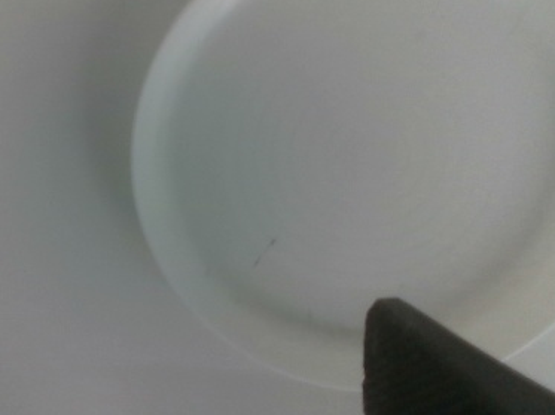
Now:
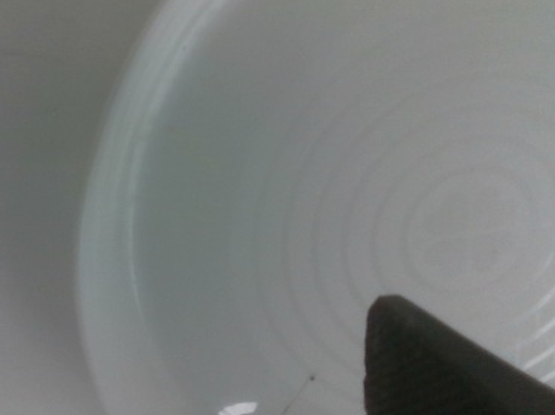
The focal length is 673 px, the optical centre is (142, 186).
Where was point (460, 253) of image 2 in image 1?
[361, 168]
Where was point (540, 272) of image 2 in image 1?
[413, 183]
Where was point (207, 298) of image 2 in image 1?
[209, 187]
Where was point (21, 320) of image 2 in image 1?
[103, 197]
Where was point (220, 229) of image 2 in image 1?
[218, 146]
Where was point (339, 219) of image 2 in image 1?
[287, 143]
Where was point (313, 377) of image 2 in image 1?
[273, 242]
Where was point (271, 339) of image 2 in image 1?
[247, 216]
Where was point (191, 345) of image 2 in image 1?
[199, 216]
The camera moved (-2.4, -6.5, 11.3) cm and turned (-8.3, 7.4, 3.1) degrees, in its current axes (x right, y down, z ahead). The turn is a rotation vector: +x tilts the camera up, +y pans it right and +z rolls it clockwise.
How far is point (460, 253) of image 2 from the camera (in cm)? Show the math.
Match in image 1: (361, 168)
Lens distortion: small
Corrected for the turn = (361, 168) rotated by (8.3, -7.4, -3.1) degrees = (267, 62)
Parallax in x = 267 - 460 = -193 px
Pixels from centre = 267 - 142 = 125 px
Depth = (focal length * move right - pixels from centre * move ahead) / parallax = (673 * (-2.4) - 125 * 11.3) / (-193) = (-1615.2 - 1412.5) / (-193) = -3027.7 / (-193) = 15.7 cm
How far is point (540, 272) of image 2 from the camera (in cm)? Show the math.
Match in image 1: (413, 183)
Lens distortion: small
Corrected for the turn = (413, 183) rotated by (8.3, -7.4, -3.1) degrees = (316, 75)
Parallax in x = 316 - 540 = -224 px
Pixels from centre = 316 - 142 = 174 px
Depth = (focal length * move right - pixels from centre * move ahead) / parallax = (673 * (-2.4) - 174 * 11.3) / (-224) = (-1615.2 - 1966.2) / (-224) = -3581.4 / (-224) = 16.0 cm
